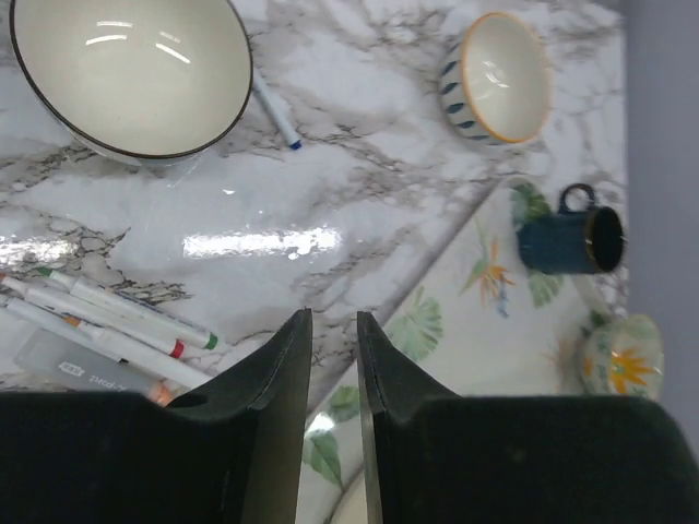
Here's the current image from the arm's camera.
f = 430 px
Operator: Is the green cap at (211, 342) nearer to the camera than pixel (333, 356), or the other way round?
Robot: The green cap at (211, 342)
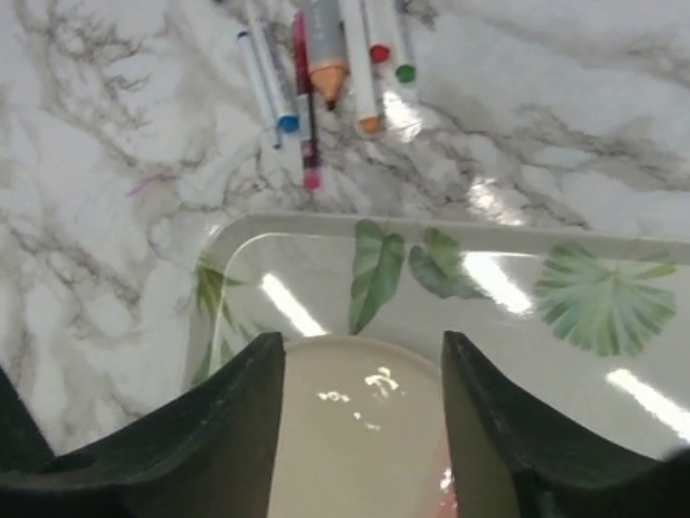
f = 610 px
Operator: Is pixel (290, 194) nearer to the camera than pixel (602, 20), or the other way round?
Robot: Pixel (602, 20)
